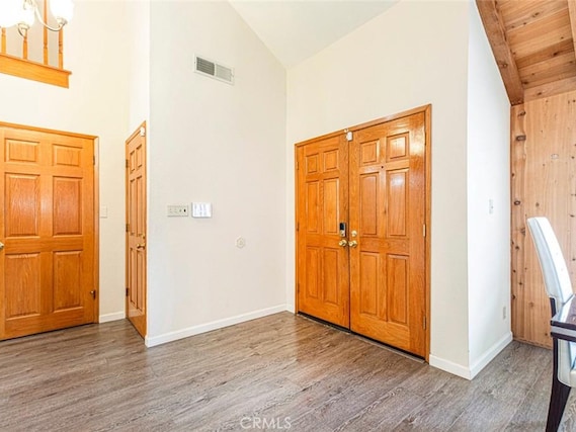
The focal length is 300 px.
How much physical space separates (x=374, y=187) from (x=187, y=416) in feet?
7.58

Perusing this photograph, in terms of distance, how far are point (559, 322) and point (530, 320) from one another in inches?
77.5

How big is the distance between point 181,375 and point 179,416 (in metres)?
0.48

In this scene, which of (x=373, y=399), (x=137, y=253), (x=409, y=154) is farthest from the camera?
(x=137, y=253)

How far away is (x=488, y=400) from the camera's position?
2013mm

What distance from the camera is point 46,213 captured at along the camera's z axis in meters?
3.14

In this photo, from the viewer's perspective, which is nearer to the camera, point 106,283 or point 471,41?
point 471,41

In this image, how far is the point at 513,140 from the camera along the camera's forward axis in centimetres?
296

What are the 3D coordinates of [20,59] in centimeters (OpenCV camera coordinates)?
(-264, -155, 293)

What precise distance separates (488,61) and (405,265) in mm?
1835

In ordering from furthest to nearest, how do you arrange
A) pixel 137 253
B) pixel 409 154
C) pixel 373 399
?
1. pixel 137 253
2. pixel 409 154
3. pixel 373 399

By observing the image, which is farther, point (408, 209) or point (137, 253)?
point (137, 253)

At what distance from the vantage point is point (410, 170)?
102 inches

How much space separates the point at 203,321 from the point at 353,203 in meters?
1.97

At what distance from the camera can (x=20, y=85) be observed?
296 cm

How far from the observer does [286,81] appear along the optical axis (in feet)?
12.7

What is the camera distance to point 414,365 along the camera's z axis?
2.44 meters

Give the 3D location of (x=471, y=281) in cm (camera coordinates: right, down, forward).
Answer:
(138, 50, 230)

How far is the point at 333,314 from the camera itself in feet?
10.7

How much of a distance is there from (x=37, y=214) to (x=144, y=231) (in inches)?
48.2

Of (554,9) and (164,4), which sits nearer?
(554,9)

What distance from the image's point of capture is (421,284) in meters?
2.51

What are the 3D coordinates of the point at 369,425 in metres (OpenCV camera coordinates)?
(0.48, 1.23, 1.78)
